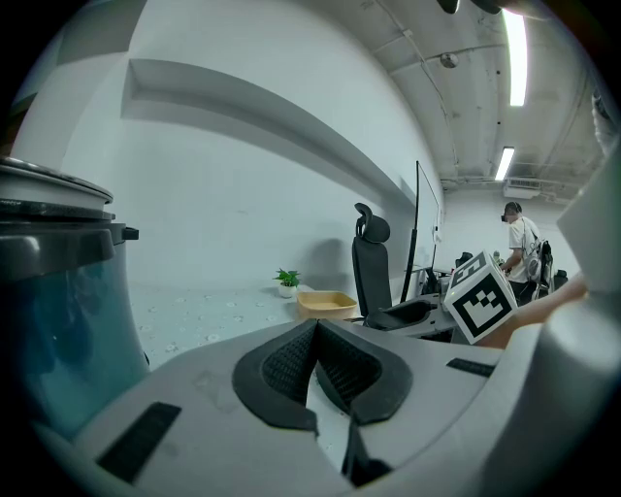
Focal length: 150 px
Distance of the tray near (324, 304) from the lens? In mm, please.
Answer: Depth: 457 mm.
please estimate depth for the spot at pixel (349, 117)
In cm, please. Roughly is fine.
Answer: Estimated at 60 cm.
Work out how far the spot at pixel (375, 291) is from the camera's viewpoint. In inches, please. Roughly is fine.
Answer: Depth: 22 in.
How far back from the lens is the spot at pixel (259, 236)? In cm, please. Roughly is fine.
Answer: Looks like 58 cm.
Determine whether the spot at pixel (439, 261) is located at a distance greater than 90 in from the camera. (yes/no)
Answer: yes
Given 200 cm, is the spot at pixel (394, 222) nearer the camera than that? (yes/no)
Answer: yes
